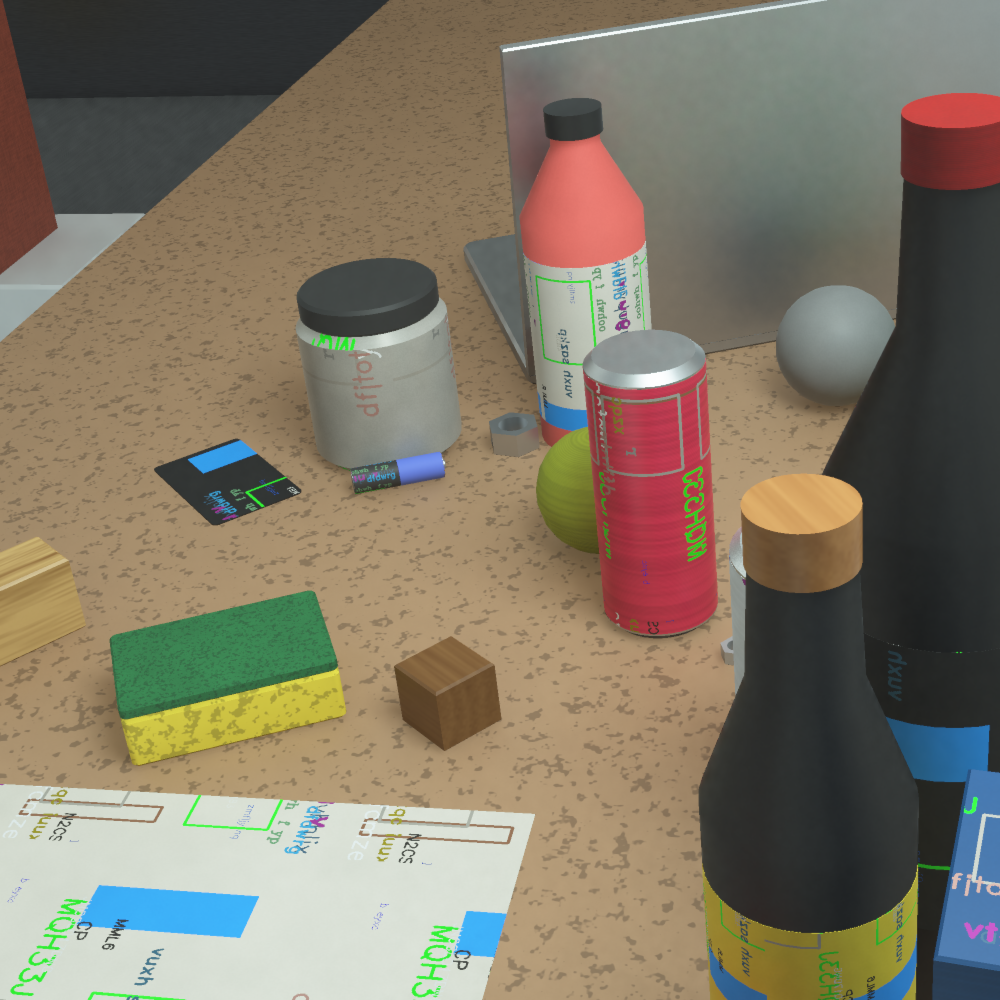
- What's the depth to the bottle at (807,775)?
- 17.7 in
- Measure how much further back the ball at (832,343) is relative to the spot at (845,450).
- 16.4 in
- Say how far the bottle at (807,775) is from the ball at (832,343).
- 20.3 in
- The cube at (448,692) and the spot at (716,453): which one is nearer to the camera?
- the cube at (448,692)
- Compute the depth of the card at (227,481) in camera coordinates.
- 38.1 in
